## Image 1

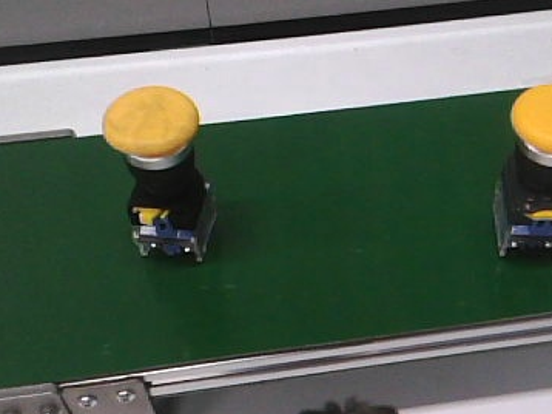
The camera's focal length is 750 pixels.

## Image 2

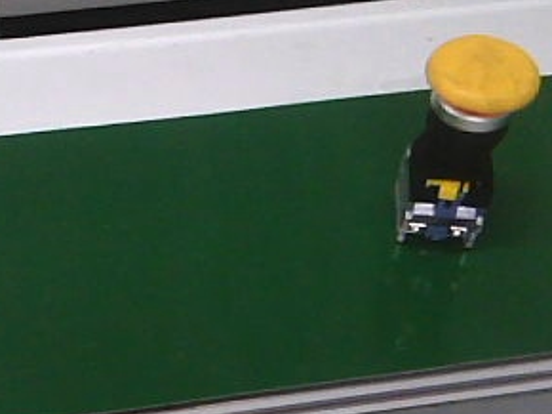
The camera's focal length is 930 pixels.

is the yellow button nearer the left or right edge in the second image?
right

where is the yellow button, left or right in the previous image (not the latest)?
left

